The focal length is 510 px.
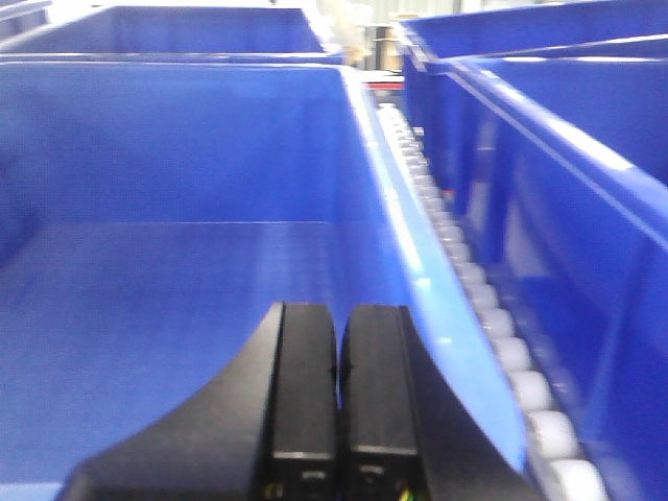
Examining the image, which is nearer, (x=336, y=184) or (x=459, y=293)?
(x=459, y=293)

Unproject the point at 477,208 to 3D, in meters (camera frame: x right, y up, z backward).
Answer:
(0.150, 0.019, -0.498)

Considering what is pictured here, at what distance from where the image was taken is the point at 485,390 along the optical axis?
0.160 metres

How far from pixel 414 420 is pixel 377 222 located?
0.204 meters

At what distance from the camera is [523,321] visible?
41.1 centimetres

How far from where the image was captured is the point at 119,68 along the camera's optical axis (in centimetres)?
45.1

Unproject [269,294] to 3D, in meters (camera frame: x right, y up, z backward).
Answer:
(-0.044, -0.056, -0.431)

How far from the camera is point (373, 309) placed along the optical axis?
11.3 centimetres

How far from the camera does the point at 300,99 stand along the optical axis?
1.542 ft

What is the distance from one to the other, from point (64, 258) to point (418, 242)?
0.380 metres

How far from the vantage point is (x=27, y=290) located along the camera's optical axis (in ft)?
1.418

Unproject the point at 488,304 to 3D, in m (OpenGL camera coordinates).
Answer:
(0.150, -0.069, -0.463)

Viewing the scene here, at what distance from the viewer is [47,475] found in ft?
0.941

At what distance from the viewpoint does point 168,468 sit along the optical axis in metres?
0.062

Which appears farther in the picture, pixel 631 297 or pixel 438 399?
pixel 631 297

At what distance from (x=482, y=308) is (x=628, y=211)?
0.234m

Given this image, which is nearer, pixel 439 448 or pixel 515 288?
pixel 439 448

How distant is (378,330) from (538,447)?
28.9 centimetres

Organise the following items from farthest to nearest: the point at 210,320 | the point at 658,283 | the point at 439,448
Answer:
the point at 210,320 > the point at 658,283 > the point at 439,448

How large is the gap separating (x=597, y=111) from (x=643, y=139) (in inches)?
2.54

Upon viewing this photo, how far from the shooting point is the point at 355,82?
1.405ft

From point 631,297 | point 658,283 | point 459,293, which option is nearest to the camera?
point 459,293

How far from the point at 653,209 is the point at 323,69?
0.993ft
